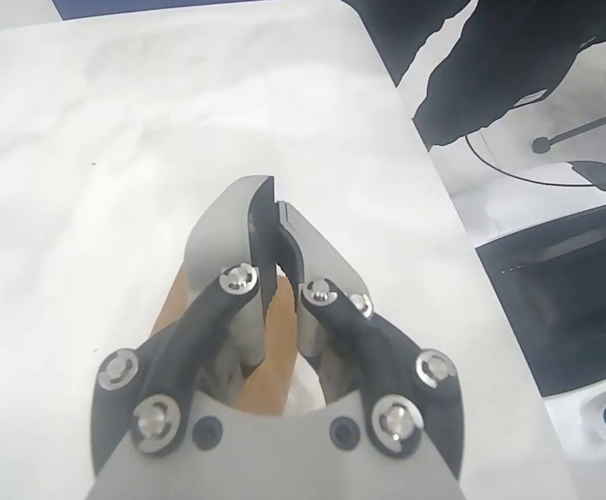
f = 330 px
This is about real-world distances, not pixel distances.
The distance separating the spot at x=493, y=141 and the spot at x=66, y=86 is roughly 1.38m.
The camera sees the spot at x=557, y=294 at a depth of 0.68m.
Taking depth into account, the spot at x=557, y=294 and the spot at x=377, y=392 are 0.78m apart.
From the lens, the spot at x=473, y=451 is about 0.26m away.
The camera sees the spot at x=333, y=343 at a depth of 0.08m.
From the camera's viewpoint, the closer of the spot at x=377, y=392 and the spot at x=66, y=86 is the spot at x=377, y=392.
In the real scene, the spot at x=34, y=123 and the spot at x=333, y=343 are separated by 0.39m, point to point.
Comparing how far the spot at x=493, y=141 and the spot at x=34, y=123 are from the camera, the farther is the spot at x=493, y=141.
